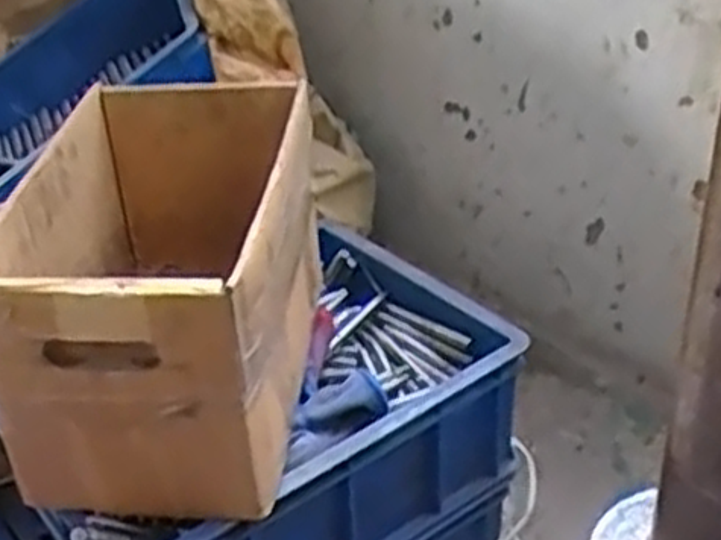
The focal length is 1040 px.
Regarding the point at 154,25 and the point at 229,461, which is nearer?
the point at 229,461

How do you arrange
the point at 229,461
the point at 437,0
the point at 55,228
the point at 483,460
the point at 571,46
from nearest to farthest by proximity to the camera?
the point at 229,461
the point at 55,228
the point at 483,460
the point at 571,46
the point at 437,0

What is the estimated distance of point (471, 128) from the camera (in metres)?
1.33

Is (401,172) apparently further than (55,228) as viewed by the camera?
Yes

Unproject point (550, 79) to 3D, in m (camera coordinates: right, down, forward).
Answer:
(0.212, -0.214, 1.199)

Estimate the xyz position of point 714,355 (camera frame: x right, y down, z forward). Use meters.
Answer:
(0.129, 0.032, 0.396)

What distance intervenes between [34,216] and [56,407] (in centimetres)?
15.5

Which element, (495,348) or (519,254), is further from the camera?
(519,254)

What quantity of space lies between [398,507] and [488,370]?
13.6 cm

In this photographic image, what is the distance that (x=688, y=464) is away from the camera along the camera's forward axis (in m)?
0.42

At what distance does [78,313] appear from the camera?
645 mm

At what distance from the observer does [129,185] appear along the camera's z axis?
0.90m

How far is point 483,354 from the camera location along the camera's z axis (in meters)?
0.90

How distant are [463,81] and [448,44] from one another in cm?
4.9

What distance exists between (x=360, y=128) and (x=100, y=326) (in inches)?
35.33

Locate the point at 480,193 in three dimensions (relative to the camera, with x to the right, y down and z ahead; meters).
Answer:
(0.153, -0.099, 1.365)

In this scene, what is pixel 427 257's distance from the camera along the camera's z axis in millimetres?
1499

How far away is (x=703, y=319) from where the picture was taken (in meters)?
0.40

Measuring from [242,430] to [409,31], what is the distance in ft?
2.59

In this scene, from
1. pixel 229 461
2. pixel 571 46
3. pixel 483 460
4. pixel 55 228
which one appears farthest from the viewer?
pixel 571 46

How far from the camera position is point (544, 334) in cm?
135.6

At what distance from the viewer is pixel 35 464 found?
72.5 centimetres

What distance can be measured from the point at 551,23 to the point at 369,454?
0.57 m
